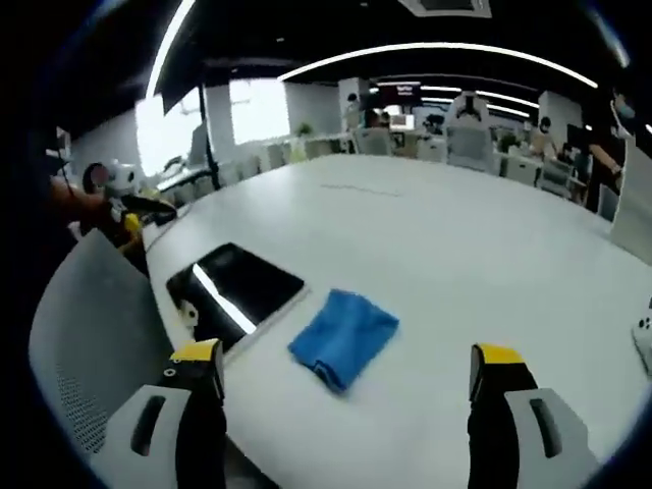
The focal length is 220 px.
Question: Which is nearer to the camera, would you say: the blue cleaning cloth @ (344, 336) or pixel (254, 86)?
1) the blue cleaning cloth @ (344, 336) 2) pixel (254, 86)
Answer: 1

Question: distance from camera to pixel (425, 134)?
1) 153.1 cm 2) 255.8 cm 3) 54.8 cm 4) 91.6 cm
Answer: 2

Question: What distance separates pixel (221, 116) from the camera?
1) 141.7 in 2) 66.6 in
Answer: 1

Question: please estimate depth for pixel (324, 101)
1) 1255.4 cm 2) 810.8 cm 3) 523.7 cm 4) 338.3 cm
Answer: 3

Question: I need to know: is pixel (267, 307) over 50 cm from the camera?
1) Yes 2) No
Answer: 2

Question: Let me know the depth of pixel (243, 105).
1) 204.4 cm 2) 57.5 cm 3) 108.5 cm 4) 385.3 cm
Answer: 4

